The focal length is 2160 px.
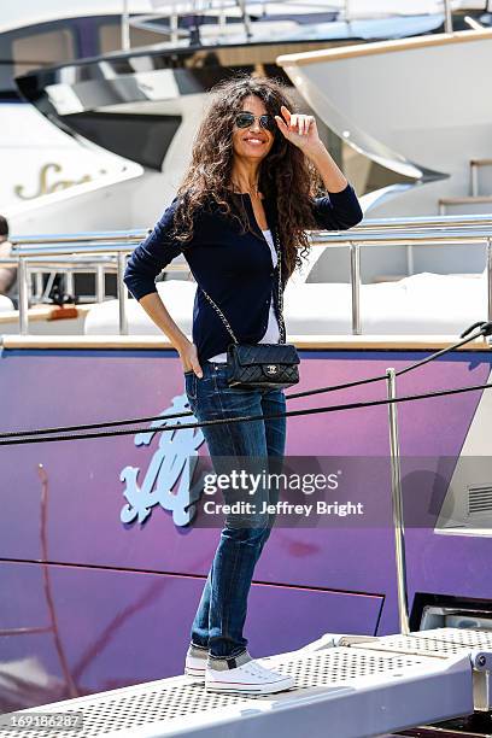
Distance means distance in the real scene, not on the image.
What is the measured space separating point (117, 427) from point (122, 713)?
2822 millimetres

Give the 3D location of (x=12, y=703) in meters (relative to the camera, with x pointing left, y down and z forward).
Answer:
(0.89, 1.28, 8.25)

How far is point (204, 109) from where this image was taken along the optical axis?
652cm

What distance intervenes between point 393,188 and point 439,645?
15.7 feet

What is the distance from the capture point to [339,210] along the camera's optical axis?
5.97 meters

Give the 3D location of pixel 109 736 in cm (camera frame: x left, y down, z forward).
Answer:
(34, 92, 540)

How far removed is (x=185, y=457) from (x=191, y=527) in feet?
0.97

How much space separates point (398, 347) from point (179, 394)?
3.52ft

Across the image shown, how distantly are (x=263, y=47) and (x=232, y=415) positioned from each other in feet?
27.7

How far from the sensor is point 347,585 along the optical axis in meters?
7.40

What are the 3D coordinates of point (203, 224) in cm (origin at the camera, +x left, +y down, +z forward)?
(11, -37, 559)

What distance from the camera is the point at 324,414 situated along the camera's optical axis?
7.84 metres

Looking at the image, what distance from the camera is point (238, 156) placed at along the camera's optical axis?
5.75 meters

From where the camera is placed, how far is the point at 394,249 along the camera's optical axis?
11.1 metres

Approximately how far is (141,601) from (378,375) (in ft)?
4.15

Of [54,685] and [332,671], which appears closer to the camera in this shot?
[332,671]

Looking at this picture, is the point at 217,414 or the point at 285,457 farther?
the point at 285,457

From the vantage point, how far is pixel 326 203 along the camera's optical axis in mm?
6004

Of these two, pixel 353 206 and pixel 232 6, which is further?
pixel 232 6

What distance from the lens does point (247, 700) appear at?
570 cm

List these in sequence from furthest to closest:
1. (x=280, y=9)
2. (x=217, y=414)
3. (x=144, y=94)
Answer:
(x=280, y=9) → (x=144, y=94) → (x=217, y=414)

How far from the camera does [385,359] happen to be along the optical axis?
25.1ft

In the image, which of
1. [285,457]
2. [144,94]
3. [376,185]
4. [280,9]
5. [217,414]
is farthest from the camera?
[280,9]
